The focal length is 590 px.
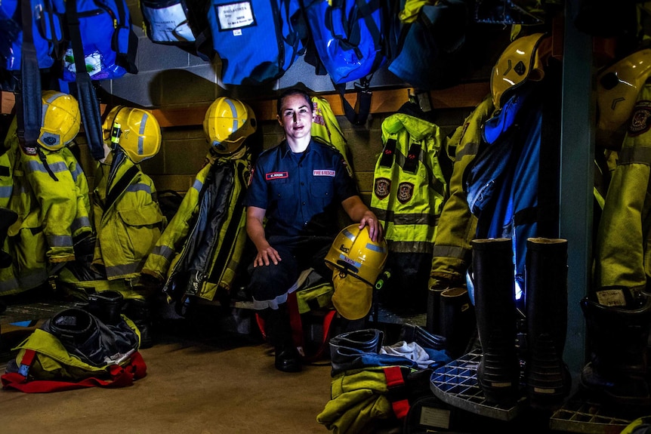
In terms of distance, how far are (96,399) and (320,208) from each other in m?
1.57

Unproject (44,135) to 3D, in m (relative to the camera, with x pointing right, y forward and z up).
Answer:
(-1.79, 3.75, 0.52)

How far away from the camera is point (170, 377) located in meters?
3.03

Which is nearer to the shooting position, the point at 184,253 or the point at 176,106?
the point at 184,253

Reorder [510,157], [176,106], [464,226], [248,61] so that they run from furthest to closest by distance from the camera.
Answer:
[176,106] > [248,61] > [464,226] > [510,157]

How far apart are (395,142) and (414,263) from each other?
70cm

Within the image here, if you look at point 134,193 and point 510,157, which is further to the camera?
point 134,193

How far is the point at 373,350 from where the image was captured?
2297 mm

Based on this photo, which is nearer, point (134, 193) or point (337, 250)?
point (337, 250)

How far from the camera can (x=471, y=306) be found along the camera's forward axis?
7.99ft

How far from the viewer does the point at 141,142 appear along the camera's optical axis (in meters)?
4.02

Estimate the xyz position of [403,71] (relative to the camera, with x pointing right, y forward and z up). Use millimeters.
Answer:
(378, 2840, 704)

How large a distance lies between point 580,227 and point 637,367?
0.49m

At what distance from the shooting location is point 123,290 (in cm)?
379

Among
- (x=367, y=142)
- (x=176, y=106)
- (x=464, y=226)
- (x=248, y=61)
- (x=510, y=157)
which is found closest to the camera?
(x=510, y=157)

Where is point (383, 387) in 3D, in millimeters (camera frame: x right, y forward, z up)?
(206, 2096, -609)

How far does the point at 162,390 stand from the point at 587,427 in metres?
1.95

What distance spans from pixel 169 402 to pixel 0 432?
665 mm

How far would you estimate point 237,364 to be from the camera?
325cm

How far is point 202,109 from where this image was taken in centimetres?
423

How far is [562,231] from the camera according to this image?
1.95 m

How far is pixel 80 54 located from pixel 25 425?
155cm

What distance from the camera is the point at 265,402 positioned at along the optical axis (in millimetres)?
2617
